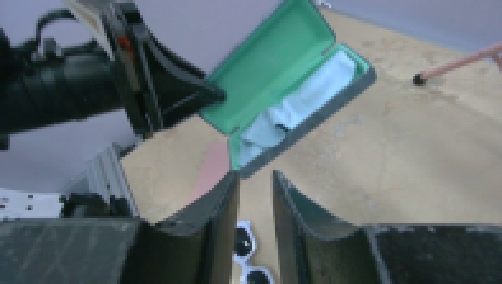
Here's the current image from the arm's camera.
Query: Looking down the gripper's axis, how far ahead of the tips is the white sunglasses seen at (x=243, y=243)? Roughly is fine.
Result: Around 0.08 m.
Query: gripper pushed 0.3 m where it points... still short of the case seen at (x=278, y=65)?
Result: No.
